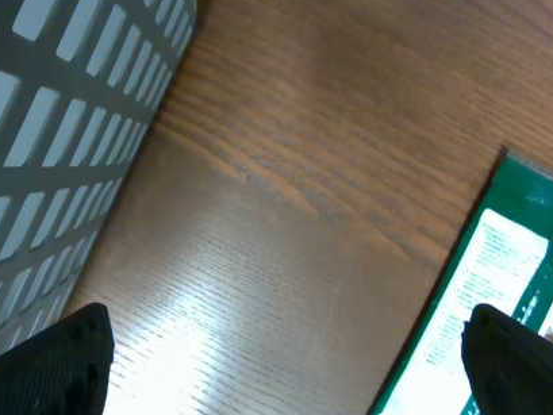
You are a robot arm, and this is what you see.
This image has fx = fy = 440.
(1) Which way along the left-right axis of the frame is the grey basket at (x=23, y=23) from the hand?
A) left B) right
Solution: A
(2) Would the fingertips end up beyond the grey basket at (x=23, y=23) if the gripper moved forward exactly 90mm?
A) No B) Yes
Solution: B
